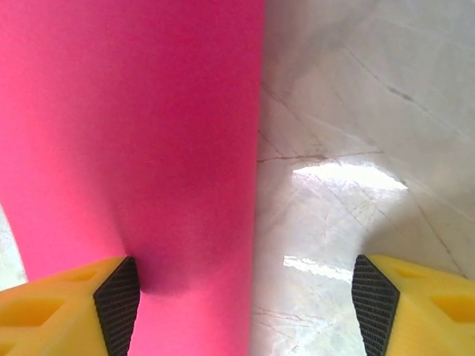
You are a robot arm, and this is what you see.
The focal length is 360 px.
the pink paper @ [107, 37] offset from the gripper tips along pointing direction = 0.017 meters
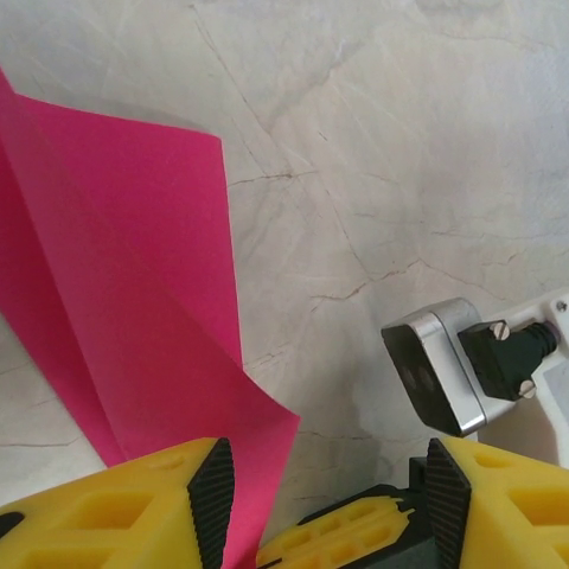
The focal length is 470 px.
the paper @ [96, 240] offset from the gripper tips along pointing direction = 0.044 meters
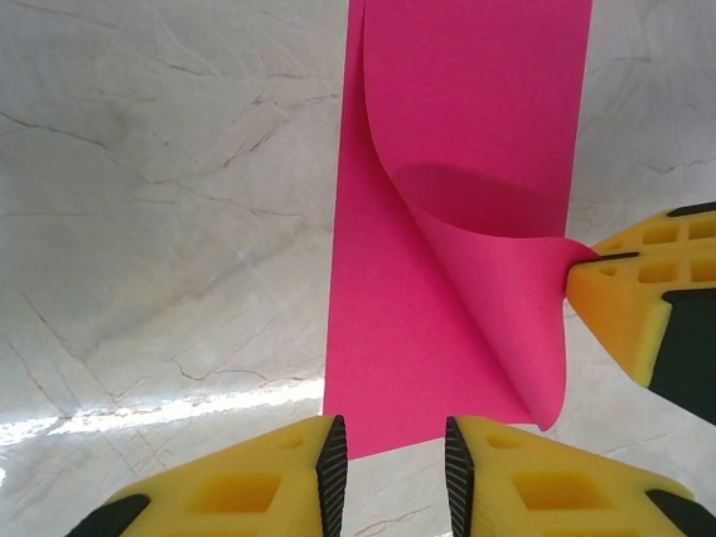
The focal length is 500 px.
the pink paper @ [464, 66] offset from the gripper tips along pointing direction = 0.106 meters
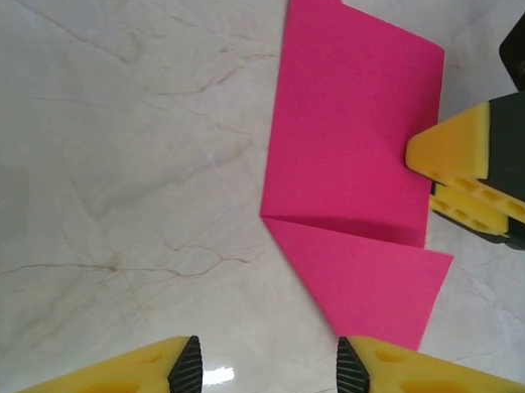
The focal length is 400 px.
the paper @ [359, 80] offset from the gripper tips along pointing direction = 0.131 meters
